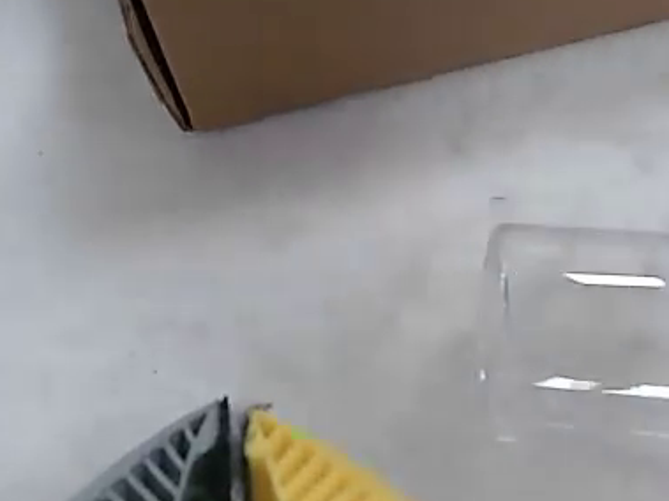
Checking the spot at <94, 180> against the spot at <6, 473>, the farther from the camera turns out to be the spot at <94, 180>.
From the camera's viewpoint, the farther of the spot at <495, 475> and the spot at <200, 272> is the spot at <200, 272>.
A straight line from the spot at <609, 217> to the spot at <6, 473> would be 5.7 inches long.
